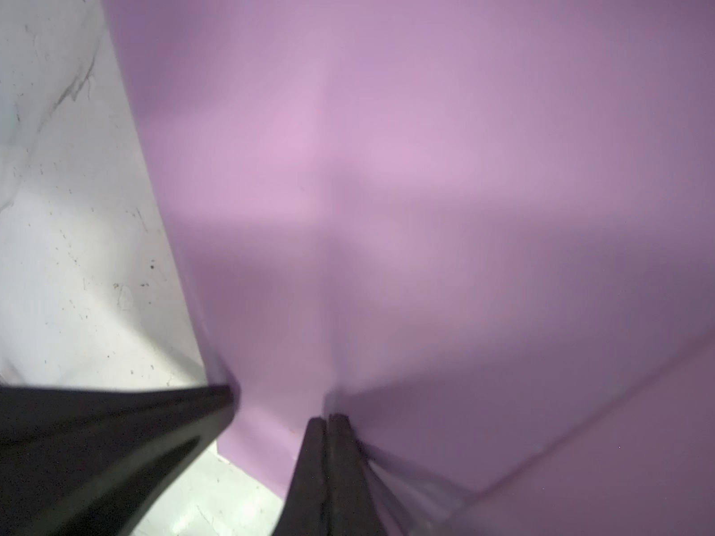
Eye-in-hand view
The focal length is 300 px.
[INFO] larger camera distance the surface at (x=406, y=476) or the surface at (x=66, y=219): surface at (x=66, y=219)
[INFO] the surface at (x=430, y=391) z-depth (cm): 8.0
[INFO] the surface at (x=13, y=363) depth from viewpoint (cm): 26.5
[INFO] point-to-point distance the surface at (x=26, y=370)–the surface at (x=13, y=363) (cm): 3.9
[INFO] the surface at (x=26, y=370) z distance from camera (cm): 24.9
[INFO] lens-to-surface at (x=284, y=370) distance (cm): 10.2
